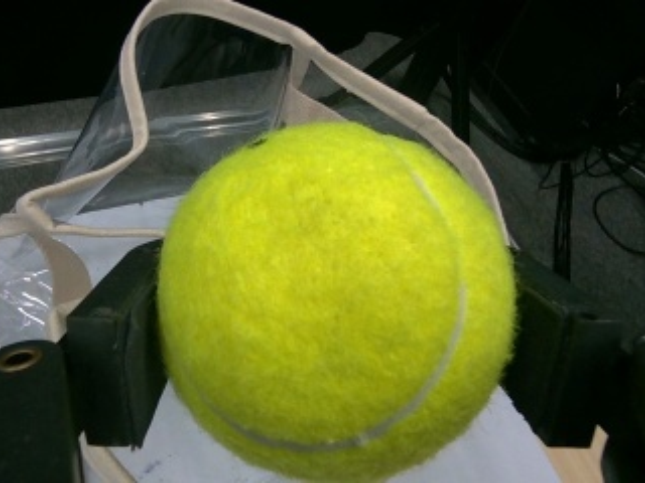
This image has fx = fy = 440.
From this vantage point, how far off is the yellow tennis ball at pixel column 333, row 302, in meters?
Estimated at 0.064m.
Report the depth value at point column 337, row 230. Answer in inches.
2.6in or so.
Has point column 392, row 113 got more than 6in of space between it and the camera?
Yep.
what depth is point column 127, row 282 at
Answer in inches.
It's 3.0in away.
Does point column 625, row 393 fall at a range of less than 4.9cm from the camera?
Nope.
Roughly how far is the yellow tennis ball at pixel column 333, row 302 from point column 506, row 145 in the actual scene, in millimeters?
Close to 1620mm.
